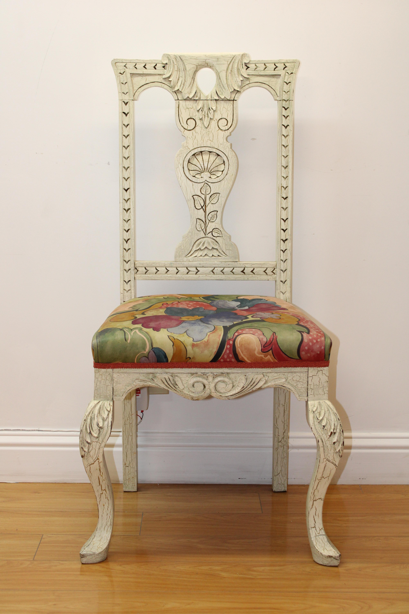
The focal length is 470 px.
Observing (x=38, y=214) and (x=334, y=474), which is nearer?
(x=334, y=474)

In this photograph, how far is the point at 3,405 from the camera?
1.51 m

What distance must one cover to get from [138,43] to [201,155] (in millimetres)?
410

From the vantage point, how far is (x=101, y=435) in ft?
3.29

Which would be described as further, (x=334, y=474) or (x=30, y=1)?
(x=30, y=1)

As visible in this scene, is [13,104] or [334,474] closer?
[334,474]

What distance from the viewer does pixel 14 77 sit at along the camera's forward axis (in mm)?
1399

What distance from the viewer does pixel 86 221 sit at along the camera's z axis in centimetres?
145

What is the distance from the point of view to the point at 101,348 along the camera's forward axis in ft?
3.21

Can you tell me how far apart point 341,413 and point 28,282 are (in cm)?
109

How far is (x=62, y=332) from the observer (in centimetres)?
150

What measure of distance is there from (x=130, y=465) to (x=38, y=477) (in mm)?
322

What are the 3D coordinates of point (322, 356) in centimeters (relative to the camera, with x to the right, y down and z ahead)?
(25, 10, 98)

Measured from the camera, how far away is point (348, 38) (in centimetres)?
139

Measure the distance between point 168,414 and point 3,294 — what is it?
2.13 feet

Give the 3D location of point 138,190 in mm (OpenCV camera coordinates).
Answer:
(-205, -364, 1450)

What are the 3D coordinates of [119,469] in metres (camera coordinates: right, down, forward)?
(-0.27, 0.52, 1.49)

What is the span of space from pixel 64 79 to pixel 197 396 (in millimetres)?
1046

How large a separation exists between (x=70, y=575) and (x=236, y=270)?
86cm

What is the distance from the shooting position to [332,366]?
1.51 meters

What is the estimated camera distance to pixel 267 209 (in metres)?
1.46
